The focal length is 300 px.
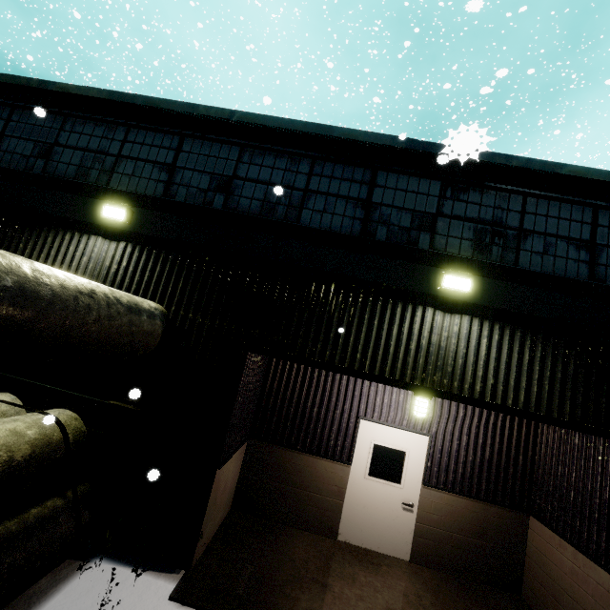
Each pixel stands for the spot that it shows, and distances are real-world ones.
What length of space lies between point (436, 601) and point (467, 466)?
7.80 ft

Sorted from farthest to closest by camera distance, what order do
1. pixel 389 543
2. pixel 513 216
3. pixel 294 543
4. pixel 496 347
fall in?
pixel 389 543 > pixel 294 543 > pixel 513 216 > pixel 496 347

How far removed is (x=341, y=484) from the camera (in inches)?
256

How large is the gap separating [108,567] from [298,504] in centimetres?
345

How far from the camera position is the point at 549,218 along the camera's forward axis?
5375 millimetres

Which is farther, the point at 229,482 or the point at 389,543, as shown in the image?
the point at 389,543

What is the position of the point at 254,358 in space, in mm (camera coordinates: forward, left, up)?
(5660, 946, -999)

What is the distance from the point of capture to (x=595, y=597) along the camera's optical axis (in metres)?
4.59

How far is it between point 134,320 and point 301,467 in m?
4.67

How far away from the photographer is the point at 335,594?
4844mm

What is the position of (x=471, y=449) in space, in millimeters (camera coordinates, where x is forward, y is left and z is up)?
(6477, -3532, -3066)

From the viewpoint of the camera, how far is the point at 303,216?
5.67 m

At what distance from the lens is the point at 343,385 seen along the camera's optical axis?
687 centimetres

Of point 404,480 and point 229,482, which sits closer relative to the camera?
point 229,482

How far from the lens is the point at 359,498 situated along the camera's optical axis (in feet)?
21.2

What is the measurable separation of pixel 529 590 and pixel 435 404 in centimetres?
365

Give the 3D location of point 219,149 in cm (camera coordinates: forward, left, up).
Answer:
(604, 169, 309)

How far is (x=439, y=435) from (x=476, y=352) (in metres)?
2.63

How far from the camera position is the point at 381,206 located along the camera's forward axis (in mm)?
5613

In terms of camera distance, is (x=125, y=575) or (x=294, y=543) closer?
(x=125, y=575)

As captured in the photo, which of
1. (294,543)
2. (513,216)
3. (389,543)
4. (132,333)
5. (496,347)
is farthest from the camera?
(389,543)

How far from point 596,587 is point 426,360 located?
417 centimetres

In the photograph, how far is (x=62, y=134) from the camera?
633 centimetres
